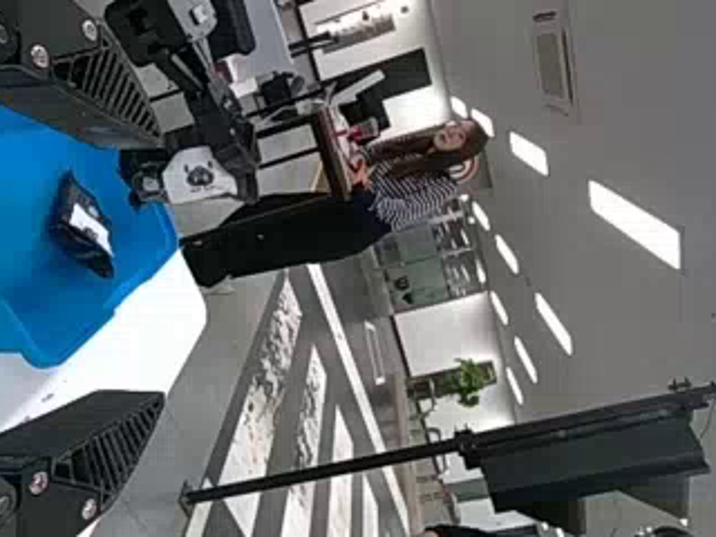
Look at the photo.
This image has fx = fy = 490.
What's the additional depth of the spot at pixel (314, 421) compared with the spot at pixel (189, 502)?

About 6.5 feet.

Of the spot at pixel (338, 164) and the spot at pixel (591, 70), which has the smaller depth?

The spot at pixel (338, 164).

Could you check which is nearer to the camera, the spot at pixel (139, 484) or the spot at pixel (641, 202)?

The spot at pixel (139, 484).

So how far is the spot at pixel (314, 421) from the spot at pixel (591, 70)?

About 11.4 feet.

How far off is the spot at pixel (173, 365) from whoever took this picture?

About 2.3 feet.

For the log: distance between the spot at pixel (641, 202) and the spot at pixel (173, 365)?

About 12.1 feet.

